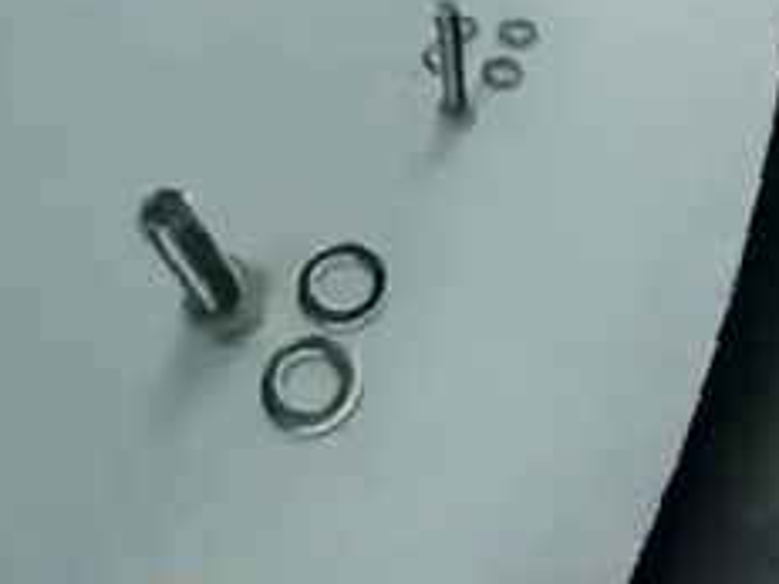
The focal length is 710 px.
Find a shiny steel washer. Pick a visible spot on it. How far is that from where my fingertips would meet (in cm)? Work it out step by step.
Where the fingertips would meet: pixel (338, 569), depth ≈ 12.4 cm
Shiny steel washer: pixel (315, 352), depth ≈ 25.7 cm
Ahead = object depth - fingertip depth = 25.7 - 12.4 = 13.3 cm
Right of the fingertips ≈ -1.1 cm
Down from the fingertips ≈ -3.0 cm
Distance = √(ahead² + right² + down²) = √(13.3² + (-1.1)² + (-3.0)²) = 13.7 cm
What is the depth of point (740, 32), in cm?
29.7
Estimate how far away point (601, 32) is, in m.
0.309
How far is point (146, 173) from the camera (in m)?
0.313
